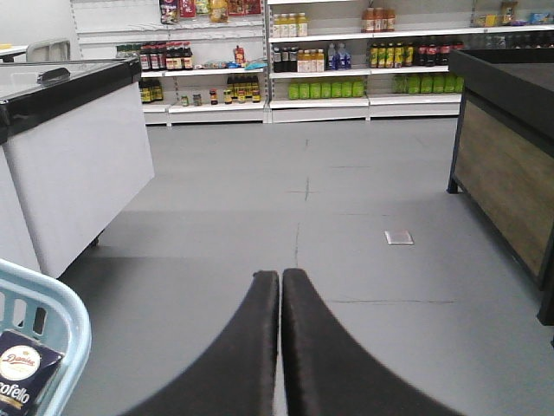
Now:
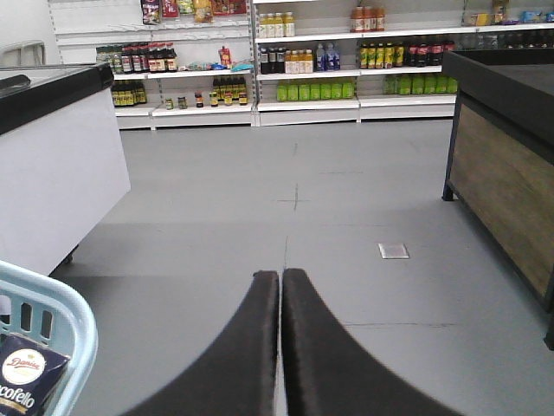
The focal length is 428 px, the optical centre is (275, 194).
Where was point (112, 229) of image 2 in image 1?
[134, 215]
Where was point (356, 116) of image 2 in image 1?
[365, 114]
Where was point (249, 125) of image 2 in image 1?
[262, 122]
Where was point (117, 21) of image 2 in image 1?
[136, 20]
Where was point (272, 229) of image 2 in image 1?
[284, 217]
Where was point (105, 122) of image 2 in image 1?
[132, 116]
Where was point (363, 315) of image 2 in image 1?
[369, 294]
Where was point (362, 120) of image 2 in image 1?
[371, 118]
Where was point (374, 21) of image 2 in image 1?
[384, 21]
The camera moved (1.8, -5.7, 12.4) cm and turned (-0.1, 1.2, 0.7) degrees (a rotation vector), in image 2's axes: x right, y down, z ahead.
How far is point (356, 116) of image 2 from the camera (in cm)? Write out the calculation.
Same point in image 1: (365, 114)
Lens distortion: small
Without the rotation = (365, 114) rotated by (0.1, -1.2, -0.7) degrees = (355, 113)
Parallax in y = 113 − 116 = -3 px, too small to triangulate
Estimated depth ≈ 375.6 cm
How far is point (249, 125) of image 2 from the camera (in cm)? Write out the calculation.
Same point in image 1: (262, 122)
Lens distortion: small
Without the rotation = (262, 122) rotated by (0.1, -1.2, -0.7) degrees = (252, 121)
Parallax in y = 121 − 125 = -4 px, too small to triangulate
Estimated depth ≈ 388.9 cm
